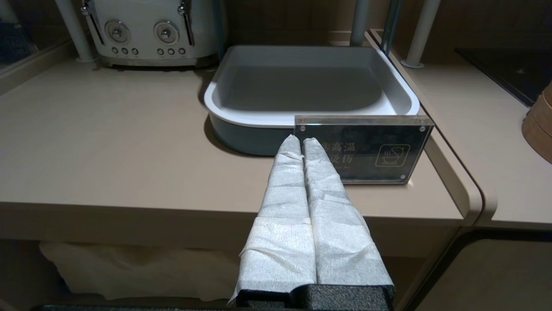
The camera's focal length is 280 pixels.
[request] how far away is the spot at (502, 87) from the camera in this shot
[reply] Maybe 55.2 centimeters.
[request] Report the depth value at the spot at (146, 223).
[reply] 35.2 centimeters.
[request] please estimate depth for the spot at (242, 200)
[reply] 33.9 centimeters from the camera.
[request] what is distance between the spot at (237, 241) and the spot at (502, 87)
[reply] I get 59.0 centimeters.
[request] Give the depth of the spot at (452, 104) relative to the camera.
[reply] I'd estimate 50.6 centimeters.
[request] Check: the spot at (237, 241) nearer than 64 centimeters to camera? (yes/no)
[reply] Yes.
